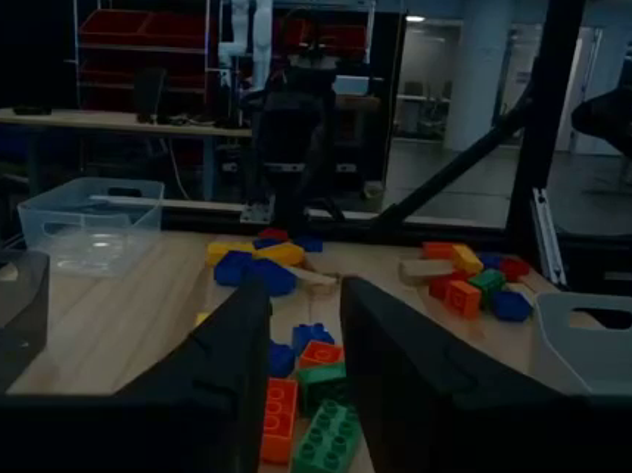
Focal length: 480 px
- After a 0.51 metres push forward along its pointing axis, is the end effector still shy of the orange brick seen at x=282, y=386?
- no
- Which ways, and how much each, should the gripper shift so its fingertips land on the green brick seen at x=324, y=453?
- right by 0.027 metres, down by 0.192 metres and forward by 0.142 metres
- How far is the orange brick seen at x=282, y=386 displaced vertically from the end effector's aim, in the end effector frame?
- down by 0.191 metres
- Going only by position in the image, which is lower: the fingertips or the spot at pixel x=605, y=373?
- the spot at pixel x=605, y=373
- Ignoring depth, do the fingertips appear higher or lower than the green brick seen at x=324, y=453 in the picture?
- higher
